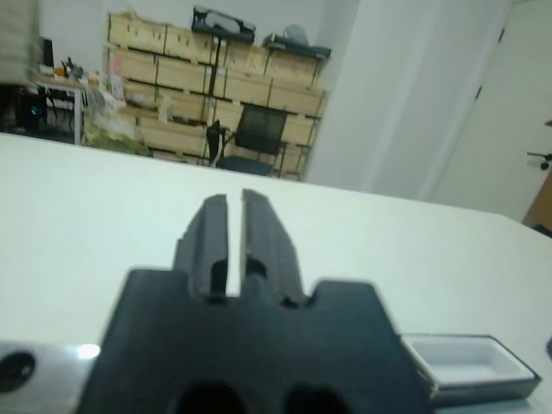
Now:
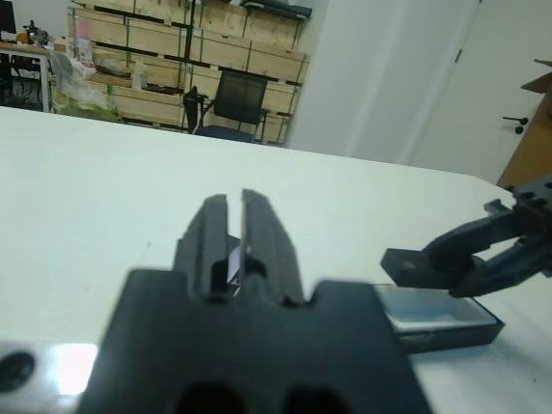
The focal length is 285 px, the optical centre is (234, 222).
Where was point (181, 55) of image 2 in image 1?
[206, 91]
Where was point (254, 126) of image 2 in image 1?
[273, 157]
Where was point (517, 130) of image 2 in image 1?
[543, 166]
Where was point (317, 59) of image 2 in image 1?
[335, 96]
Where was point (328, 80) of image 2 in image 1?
[347, 115]
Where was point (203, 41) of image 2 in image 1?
[226, 79]
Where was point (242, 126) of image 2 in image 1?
[261, 157]
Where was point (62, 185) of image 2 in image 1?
[102, 220]
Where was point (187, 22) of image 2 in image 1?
[212, 62]
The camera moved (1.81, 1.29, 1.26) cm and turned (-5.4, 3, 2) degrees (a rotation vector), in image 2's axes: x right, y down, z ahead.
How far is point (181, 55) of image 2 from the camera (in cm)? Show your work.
In image 1: (206, 91)
Lens distortion: small
Without the rotation = (206, 91) rotated by (5.4, -3, -2) degrees = (184, 57)
Shift in x = 184 - 181 = 3 px, too small to triangulate
Depth ≈ 290.5 cm
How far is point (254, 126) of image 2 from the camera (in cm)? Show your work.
In image 1: (273, 157)
Lens distortion: small
Without the rotation = (273, 157) rotated by (5.4, -3, -2) degrees = (256, 127)
Shift in x = 256 - 254 = 2 px, too small to triangulate
Depth ≈ 294.6 cm
